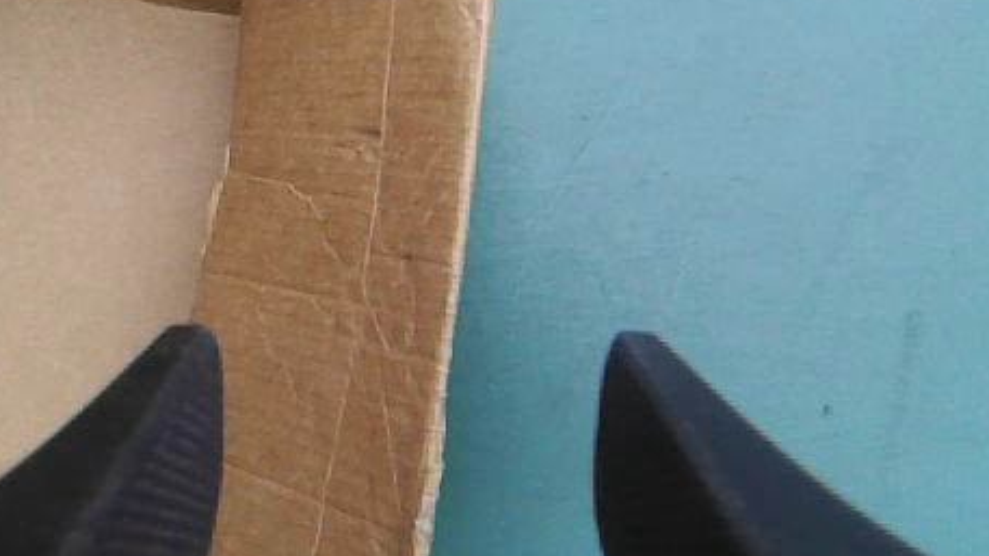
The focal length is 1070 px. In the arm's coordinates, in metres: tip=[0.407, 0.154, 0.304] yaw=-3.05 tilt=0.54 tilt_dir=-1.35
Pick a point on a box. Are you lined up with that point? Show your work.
Box: at (113, 89)
Where the gripper would land: (449, 346)
Offset right in the image ≈ -0.110 m
Offset up in the image ≈ 0.080 m
Image right, in the arm's axes = (cos(yaw), sin(yaw)) = (cos(-3.05), sin(-3.05)) = (-0.996, -0.091)
Image up, in the arm's axes = (-sin(yaw), cos(yaw)) = (0.091, -0.996)
Move = offset right · image right + offset up · image up = -0.110 · (-0.996, -0.091) + 0.080 · (0.091, -0.996) = (0.117, -0.070) m
New position = tip + move = (0.407, 0.154) + (0.117, -0.070) = (0.524, 0.084) m
Length of the move = √(0.117² + (-0.070)²) = 0.136 m
Lined up (within 0.02 m)? 0.136 ≥ 0.02, so no
